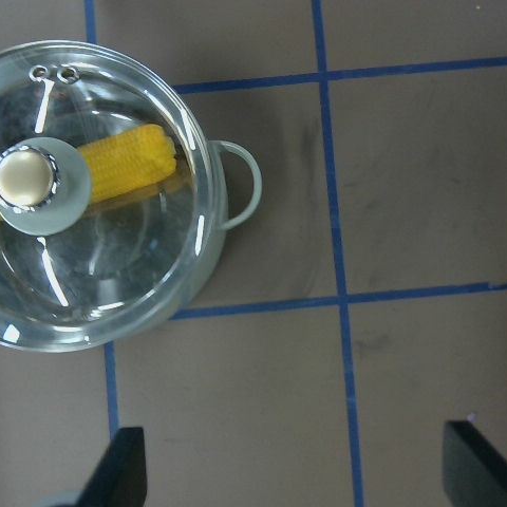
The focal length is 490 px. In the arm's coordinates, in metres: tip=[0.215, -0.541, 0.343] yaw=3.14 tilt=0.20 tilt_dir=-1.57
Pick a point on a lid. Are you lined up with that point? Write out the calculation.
Lid: pixel (43, 247)
Spot straight below the gripper: (268, 346)
Error right in the image ≈ -0.207 m
Error up in the image ≈ 0.099 m
Image right, in the arm's axes = (cos(yaw), sin(yaw)) = (cos(3.14), sin(3.14)) = (-1.000, 0.002)
Image up, in the arm's axes = (-sin(yaw), cos(yaw)) = (-0.002, -1.000)
Move = error right × image right + error up × image up = -0.207 × (-1.000, 0.002) + 0.099 × (-0.002, -1.000) = (0.207, -0.099) m
Target = tip + move = (0.215, -0.541) + (0.207, -0.099) = (0.422, -0.640) m
Distance to move = √(0.207² + (-0.099)²) = 0.229 m
Lined up (within 0.02 m)? 0.229 ≥ 0.02, so no
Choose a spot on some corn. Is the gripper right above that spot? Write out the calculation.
Corn: pixel (135, 158)
Spot straight below the gripper: (268, 346)
Error right in the image ≈ -0.110 m
Error up in the image ≈ 0.166 m
Image right, in the arm's axes = (cos(yaw), sin(yaw)) = (cos(3.14), sin(3.14)) = (-1.000, 0.002)
Image up, in the arm's axes = (-sin(yaw), cos(yaw)) = (-0.002, -1.000)
Move = error right × image right + error up × image up = -0.110 × (-1.000, 0.002) + 0.166 × (-0.002, -1.000) = (0.110, -0.166) m
Target = tip + move = (0.215, -0.541) + (0.110, -0.166) = (0.325, -0.707) m
Distance to move = √(0.110² + (-0.166)²) = 0.199 m
Lined up (within 0.02 m)? 0.199 ≥ 0.02, so no
